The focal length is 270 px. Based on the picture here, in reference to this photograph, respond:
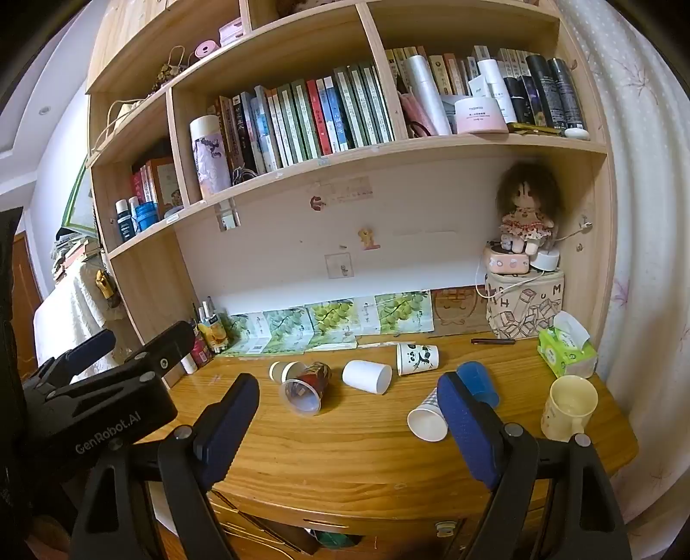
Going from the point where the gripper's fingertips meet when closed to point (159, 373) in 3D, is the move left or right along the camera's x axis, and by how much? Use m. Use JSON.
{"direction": "left", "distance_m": 0.092}

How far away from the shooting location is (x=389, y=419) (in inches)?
18.22

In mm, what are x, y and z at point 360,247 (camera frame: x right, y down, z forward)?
(28, -153, 694)

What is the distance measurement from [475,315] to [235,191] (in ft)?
2.20

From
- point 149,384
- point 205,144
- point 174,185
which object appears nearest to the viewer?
point 149,384

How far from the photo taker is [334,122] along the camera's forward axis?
1.452ft

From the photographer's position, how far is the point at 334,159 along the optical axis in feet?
1.10

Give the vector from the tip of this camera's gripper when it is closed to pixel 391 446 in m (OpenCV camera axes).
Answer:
(0.069, 0.204, 0.274)

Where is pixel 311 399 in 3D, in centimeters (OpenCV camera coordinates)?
(-8.3, 20.3, 54.1)

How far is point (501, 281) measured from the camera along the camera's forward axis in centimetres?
53.6

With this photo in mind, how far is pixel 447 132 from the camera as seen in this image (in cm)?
33.4

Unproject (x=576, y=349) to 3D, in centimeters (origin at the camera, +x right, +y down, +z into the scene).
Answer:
(44.7, 8.8, 37.9)

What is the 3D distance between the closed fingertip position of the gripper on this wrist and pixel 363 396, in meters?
0.44

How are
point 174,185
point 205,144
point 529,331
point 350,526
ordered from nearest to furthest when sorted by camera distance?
point 350,526, point 205,144, point 529,331, point 174,185

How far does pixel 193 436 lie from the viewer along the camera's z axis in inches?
2.75

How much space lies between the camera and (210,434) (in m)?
0.07

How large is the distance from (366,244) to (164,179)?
2.040 ft

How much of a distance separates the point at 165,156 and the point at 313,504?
90.7 centimetres

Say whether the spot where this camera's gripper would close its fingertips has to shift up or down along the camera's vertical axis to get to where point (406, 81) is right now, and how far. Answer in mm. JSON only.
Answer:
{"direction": "up", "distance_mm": 409}

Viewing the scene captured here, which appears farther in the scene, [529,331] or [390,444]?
[529,331]

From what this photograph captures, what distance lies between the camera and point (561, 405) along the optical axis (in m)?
0.33

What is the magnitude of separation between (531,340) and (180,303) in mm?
1054

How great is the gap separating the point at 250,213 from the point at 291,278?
0.748 feet

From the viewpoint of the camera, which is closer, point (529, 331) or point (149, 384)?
point (149, 384)

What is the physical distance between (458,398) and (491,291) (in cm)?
58.6

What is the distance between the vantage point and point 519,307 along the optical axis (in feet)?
1.75

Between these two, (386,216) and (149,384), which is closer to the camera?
(149,384)
